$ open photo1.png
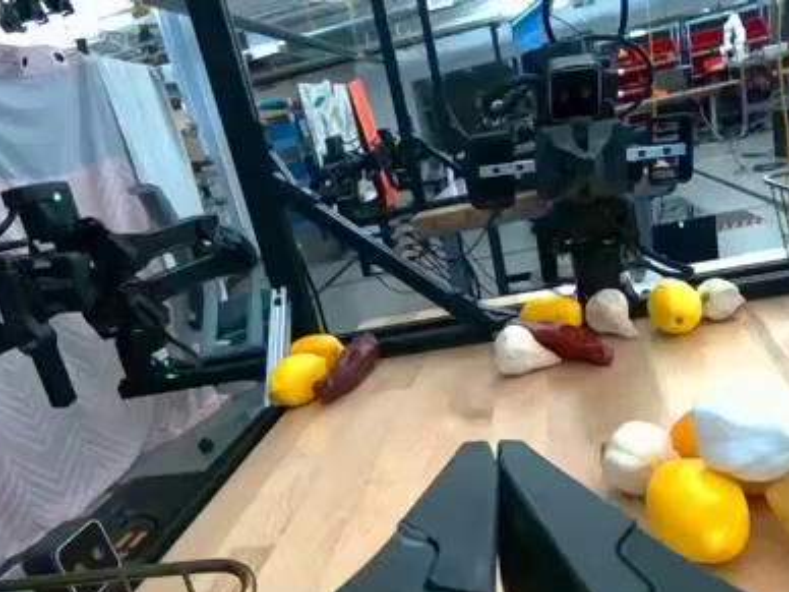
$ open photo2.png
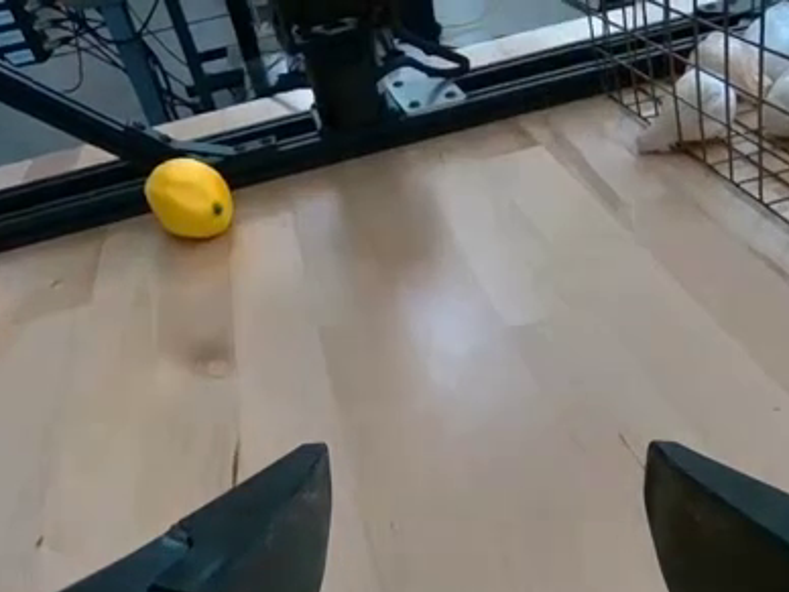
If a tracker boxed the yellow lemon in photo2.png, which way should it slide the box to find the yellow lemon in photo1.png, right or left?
Right.
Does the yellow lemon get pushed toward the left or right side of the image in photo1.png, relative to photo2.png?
Right.
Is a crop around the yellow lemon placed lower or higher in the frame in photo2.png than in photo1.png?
Higher.
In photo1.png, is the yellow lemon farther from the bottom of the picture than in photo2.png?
No.
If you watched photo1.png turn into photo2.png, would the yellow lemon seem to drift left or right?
Left.
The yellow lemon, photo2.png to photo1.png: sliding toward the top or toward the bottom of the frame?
Toward the bottom.
